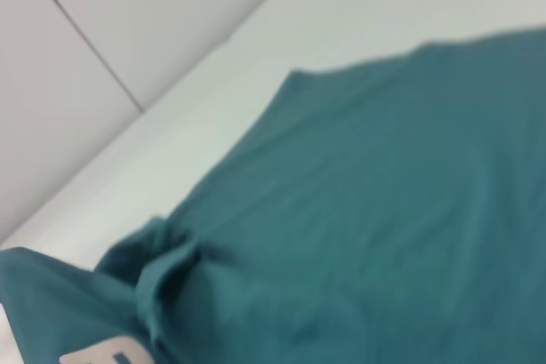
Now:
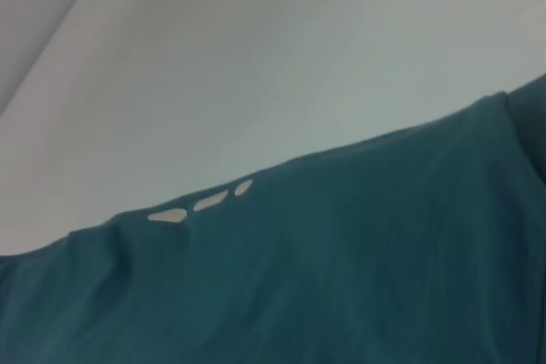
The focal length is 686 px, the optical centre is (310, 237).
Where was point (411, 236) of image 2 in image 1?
out of view
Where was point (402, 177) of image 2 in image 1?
out of view
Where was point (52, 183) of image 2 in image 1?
out of view
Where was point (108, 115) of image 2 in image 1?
out of view
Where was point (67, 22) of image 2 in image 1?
out of view
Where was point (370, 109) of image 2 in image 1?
out of view
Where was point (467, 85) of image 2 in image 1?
out of view
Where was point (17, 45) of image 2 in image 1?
out of view
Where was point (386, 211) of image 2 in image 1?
out of view
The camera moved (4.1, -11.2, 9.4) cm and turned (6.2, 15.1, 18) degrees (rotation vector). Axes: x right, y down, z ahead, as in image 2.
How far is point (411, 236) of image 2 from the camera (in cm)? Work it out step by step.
Same point in image 1: out of view, so can't triangulate
Depth ≈ 32.9 cm
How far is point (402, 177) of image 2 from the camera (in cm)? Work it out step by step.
Same point in image 1: out of view, so can't triangulate
Depth ≈ 36.1 cm
